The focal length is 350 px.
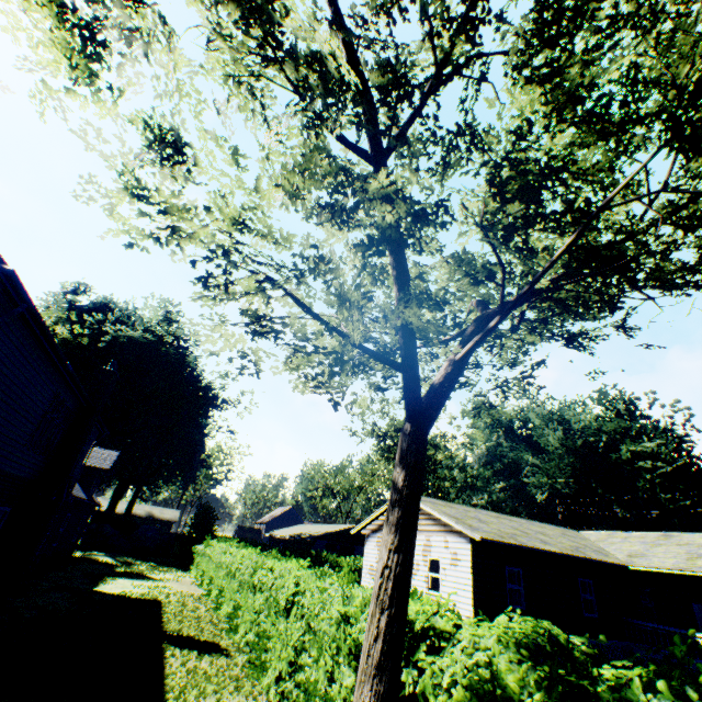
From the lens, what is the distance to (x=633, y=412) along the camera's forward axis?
6169 cm

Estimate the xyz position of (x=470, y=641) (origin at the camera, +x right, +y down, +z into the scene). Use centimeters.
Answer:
(128, 313, 379)

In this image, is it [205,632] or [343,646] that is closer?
[343,646]

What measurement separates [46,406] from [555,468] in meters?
70.0

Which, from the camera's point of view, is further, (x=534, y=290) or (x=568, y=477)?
(x=568, y=477)

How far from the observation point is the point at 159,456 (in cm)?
6066

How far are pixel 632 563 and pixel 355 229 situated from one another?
22745 millimetres

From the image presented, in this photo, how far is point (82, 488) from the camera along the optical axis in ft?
74.2

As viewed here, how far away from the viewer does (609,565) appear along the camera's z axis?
63.7ft

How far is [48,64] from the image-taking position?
3.88 metres

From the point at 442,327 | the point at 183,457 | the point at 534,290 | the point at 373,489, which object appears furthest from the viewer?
the point at 373,489

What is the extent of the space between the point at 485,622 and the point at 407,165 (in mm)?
6842

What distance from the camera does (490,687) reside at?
135 inches

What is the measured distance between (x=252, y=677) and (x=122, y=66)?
463 inches

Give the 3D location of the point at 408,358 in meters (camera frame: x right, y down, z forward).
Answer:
(0.96, 0.12, 5.86)

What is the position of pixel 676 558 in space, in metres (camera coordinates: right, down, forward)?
(16.40, 10.48, 17.70)

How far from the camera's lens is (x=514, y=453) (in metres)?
67.2

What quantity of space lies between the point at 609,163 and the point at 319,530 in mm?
47921

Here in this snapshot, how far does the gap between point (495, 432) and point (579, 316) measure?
70.7m

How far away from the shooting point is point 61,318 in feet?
150

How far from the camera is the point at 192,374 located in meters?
56.3

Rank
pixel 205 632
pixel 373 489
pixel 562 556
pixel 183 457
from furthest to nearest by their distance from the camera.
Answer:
pixel 373 489 → pixel 183 457 → pixel 562 556 → pixel 205 632

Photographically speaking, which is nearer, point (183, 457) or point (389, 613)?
point (389, 613)
